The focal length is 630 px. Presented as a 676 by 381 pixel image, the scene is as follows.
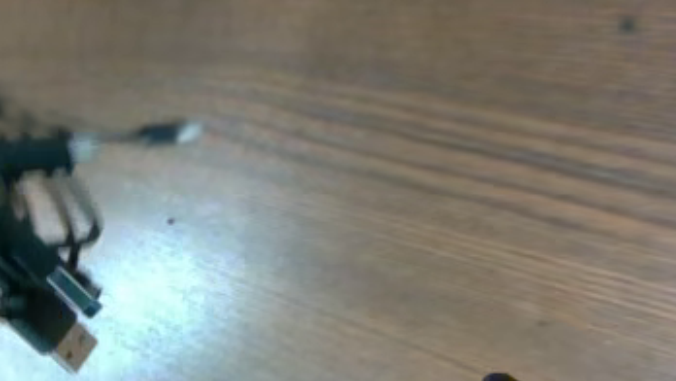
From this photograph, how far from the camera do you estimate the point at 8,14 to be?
0.384 m

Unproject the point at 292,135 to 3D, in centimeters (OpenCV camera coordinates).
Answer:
(-2.2, -2.6, 29.5)

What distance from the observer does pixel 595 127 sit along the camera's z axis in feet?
0.774

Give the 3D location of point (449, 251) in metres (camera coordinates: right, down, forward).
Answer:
(0.044, 0.025, 0.268)

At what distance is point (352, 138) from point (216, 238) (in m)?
0.096

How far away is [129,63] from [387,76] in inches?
6.08

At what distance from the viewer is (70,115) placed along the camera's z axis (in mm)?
367

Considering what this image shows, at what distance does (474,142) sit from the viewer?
25.6 cm

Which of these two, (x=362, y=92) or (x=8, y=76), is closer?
(x=362, y=92)

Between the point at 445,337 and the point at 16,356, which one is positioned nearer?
the point at 445,337

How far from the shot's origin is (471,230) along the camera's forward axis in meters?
0.263

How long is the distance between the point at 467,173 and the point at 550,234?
3.7 centimetres

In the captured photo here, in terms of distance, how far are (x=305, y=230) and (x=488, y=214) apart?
0.277 ft

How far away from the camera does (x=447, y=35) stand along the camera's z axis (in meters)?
0.254

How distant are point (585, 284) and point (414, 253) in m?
0.065

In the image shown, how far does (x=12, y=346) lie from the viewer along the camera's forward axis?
43.6 centimetres

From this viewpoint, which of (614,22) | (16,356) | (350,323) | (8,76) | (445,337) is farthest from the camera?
(16,356)

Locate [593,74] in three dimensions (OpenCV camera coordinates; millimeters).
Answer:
(87, -40, 234)

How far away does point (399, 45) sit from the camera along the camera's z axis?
26.4 centimetres

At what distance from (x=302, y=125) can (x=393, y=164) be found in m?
0.048

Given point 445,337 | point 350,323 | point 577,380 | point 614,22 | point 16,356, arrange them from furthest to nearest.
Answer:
point 16,356 → point 350,323 → point 445,337 → point 577,380 → point 614,22

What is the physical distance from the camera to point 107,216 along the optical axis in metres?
0.365
